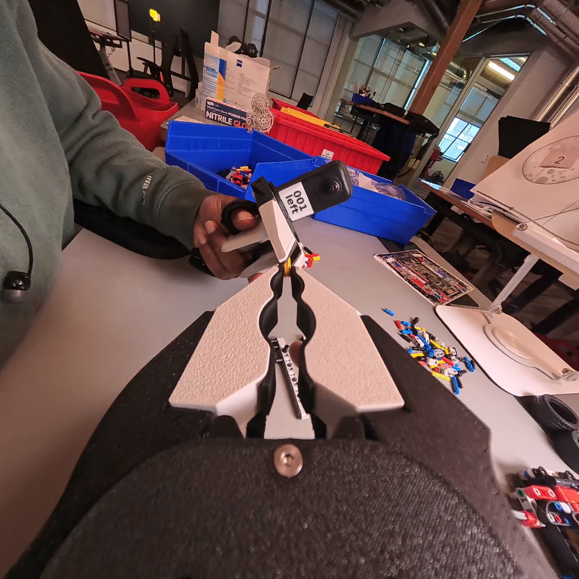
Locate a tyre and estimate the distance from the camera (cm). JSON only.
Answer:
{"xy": [557, 413], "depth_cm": 28.9}

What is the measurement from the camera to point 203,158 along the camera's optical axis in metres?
0.57

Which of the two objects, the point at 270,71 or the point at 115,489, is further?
the point at 270,71

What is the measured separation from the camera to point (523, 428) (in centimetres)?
28.6

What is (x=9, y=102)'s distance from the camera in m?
0.19

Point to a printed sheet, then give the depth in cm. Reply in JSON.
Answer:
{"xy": [423, 275], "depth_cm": 53.2}

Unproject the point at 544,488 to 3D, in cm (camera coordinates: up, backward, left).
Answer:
(-16.8, -20.6, -21.6)

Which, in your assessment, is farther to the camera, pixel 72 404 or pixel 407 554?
pixel 72 404

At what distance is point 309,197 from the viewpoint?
0.924ft

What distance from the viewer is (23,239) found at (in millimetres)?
194

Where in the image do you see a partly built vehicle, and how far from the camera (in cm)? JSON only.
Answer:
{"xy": [551, 498], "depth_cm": 20.1}

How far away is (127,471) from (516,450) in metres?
0.37

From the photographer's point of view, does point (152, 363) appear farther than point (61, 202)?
No

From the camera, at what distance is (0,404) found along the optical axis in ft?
0.53

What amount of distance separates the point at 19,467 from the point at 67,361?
0.07m

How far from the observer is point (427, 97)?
373.0cm

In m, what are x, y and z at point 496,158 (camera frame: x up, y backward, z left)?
(0.924, -1.714, -1.463)

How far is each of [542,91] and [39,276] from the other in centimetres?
621.4

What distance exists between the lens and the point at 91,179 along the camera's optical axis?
0.30m

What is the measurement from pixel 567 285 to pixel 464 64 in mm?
5716
